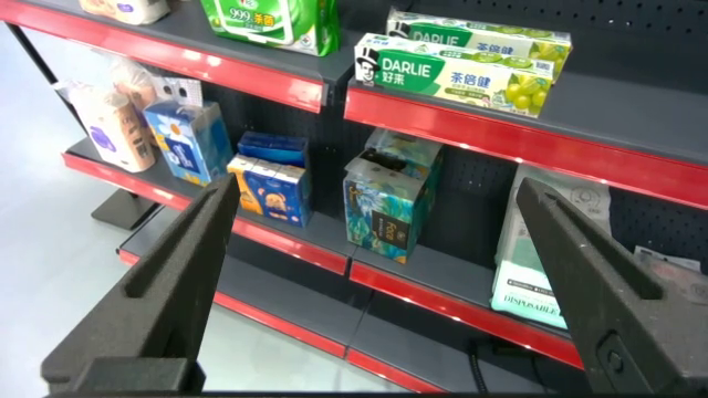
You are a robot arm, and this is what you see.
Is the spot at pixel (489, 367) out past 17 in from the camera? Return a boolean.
True
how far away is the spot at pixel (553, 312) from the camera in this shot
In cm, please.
Around 59.9 cm
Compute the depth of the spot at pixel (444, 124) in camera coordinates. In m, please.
Around 0.405 m
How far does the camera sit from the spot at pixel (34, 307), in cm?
Around 103.3 cm
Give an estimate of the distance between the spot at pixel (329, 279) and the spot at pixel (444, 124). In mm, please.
Around 673 mm
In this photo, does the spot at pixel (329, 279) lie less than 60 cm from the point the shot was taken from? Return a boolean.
False
